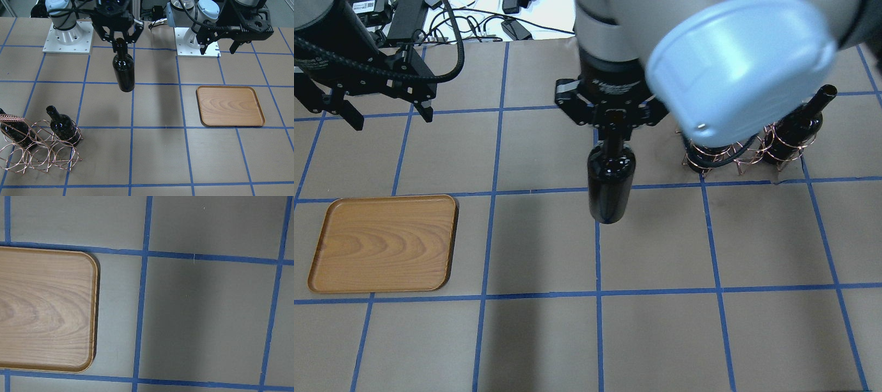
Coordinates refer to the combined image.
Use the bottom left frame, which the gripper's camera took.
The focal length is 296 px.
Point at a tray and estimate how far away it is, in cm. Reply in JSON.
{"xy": [11, 307], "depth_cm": 53.5}
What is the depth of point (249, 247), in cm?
52.3
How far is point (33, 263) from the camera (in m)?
0.523
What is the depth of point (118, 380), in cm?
56.0
